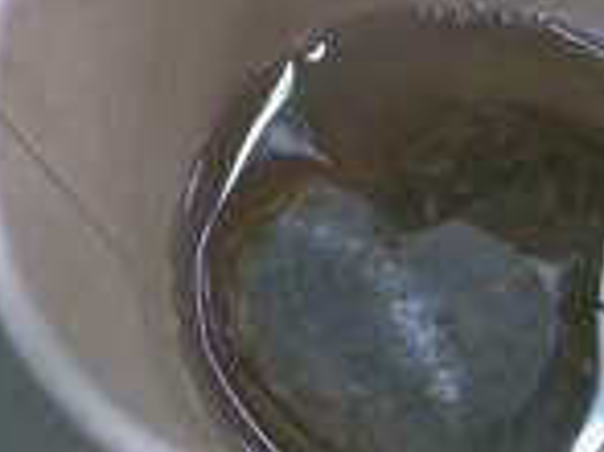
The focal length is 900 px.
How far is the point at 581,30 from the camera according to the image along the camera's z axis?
0.11 metres

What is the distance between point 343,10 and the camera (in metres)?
0.12

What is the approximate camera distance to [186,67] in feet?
0.33

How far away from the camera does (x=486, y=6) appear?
0.12m

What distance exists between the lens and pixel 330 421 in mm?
92

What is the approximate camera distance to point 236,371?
96 mm
